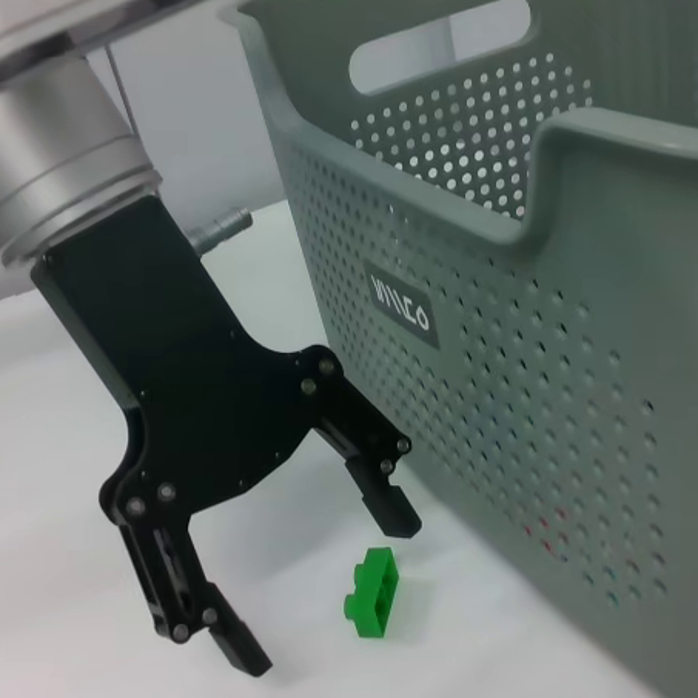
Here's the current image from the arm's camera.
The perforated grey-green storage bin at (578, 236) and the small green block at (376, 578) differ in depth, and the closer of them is the perforated grey-green storage bin.
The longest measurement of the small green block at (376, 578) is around 3.3 centimetres.
